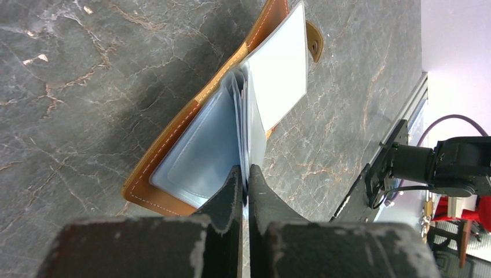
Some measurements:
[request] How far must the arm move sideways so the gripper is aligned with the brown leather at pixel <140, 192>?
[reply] Left: 5.6 cm
